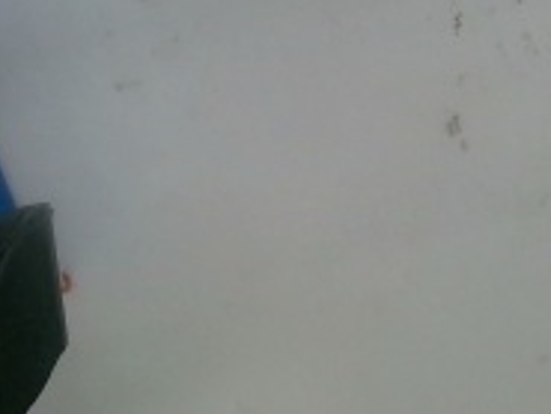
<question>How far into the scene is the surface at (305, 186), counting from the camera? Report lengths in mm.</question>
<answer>Looks like 287 millimetres.</answer>
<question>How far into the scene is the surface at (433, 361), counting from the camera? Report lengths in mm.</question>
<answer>Looks like 310 millimetres.</answer>
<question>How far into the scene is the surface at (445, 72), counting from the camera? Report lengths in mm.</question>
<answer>Looks like 276 millimetres.</answer>
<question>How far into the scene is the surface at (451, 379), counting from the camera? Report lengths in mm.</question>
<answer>Looks like 313 millimetres.</answer>
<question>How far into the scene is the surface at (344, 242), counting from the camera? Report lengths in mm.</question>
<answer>Looks like 294 millimetres.</answer>
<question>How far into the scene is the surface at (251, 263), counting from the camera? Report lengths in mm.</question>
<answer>Looks like 296 millimetres.</answer>
